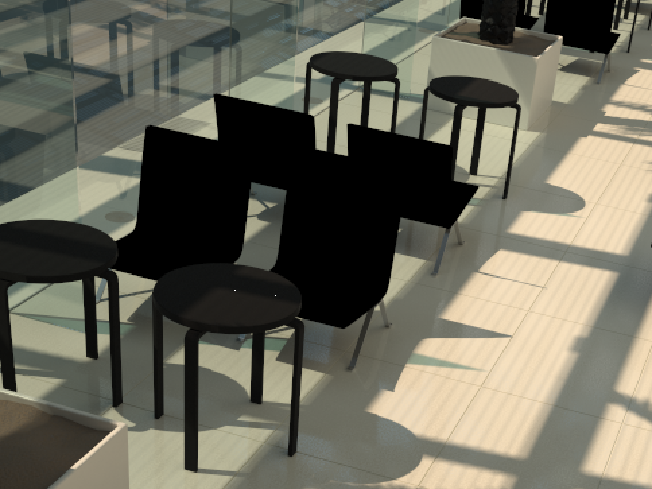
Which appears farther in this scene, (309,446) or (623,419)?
(623,419)

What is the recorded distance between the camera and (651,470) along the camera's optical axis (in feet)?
19.3

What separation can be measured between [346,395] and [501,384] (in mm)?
921

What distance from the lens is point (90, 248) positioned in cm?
596

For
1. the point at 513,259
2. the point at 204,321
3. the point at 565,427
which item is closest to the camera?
the point at 204,321

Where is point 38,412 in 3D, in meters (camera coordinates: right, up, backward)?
(-1.16, -0.68, -4.83)

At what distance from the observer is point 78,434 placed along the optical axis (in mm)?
4746

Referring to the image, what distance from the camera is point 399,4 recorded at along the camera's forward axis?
37.6 ft

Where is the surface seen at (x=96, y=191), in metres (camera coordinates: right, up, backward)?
(-1.41, 0.29, -7.66)

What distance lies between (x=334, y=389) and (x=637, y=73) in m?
8.32

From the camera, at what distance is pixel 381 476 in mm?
5674

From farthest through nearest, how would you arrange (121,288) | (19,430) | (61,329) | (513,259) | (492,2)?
(492,2), (513,259), (121,288), (61,329), (19,430)

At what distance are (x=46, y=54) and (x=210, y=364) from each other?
173 centimetres

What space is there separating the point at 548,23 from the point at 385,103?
2.55 m

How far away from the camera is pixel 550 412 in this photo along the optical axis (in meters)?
6.38

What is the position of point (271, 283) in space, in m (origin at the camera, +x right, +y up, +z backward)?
(-0.26, -0.19, -5.77)

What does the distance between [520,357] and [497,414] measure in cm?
73

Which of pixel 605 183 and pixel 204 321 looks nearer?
pixel 204 321

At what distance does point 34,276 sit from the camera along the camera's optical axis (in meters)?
5.63

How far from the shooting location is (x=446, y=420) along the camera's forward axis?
6.21 m

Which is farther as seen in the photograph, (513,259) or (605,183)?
(605,183)

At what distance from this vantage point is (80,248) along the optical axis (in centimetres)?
595

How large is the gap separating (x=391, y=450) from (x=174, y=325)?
1715mm
